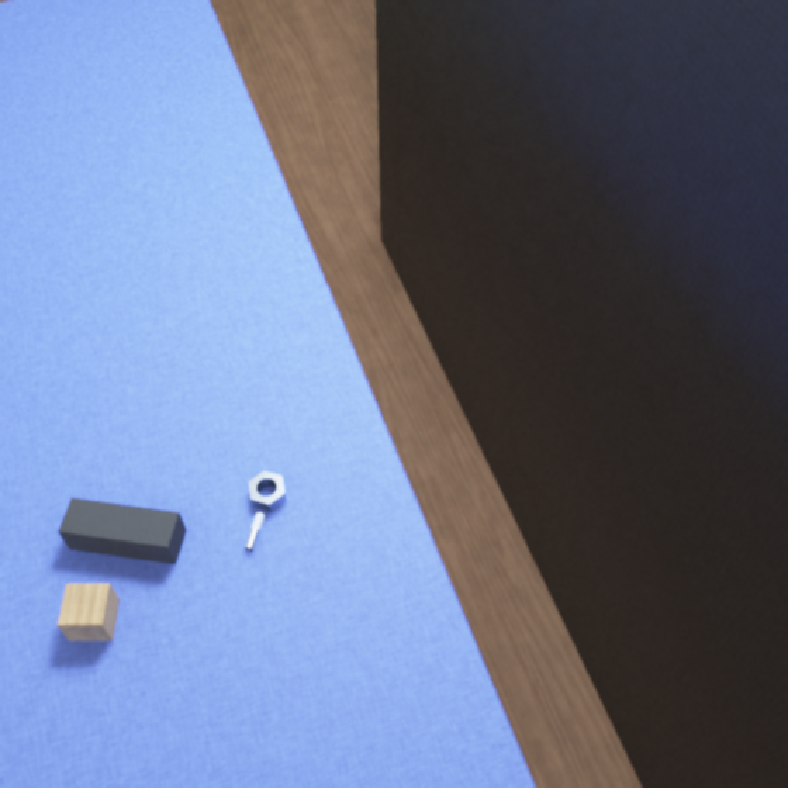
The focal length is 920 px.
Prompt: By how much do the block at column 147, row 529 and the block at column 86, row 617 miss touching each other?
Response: about 4.8cm

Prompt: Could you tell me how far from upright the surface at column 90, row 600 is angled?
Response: about 90°

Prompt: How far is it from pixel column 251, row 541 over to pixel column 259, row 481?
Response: about 7.1cm

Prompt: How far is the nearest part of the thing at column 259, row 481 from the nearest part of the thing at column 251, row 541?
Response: about 0.8cm

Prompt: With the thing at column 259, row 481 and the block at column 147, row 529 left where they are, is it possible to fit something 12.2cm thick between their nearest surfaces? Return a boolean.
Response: false

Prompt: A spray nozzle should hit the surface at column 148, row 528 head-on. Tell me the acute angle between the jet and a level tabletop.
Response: about 90°

